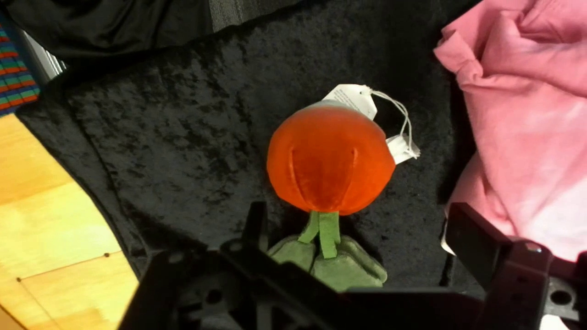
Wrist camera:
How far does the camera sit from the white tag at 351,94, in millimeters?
~245 mm
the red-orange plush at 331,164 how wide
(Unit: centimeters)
~8.3 cm
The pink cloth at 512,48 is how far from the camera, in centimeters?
~18.9 cm
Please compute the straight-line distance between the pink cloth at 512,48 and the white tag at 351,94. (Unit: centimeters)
~9.9 cm
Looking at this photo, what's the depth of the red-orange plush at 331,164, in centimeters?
~20.0 cm
